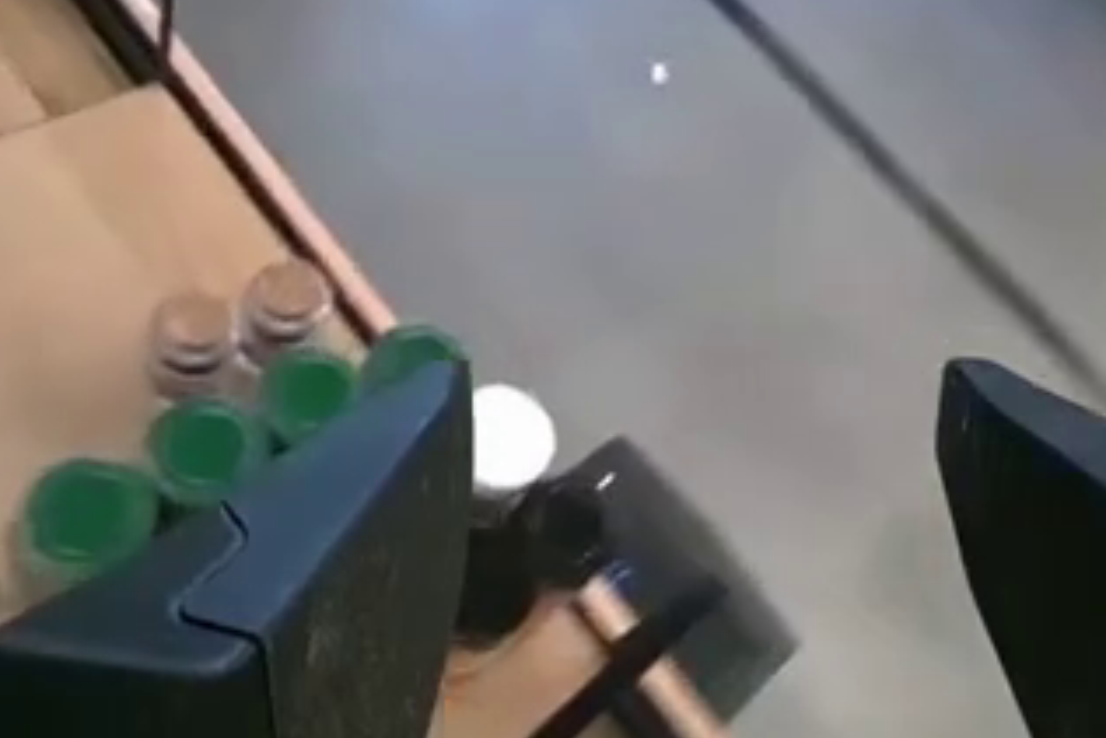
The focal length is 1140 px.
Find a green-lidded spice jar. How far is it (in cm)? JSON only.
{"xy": [208, 438], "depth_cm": 42.6}
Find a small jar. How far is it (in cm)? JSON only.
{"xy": [285, 295], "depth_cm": 53.1}
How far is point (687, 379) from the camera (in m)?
1.693
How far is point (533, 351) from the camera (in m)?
1.631
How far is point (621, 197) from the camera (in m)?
1.859
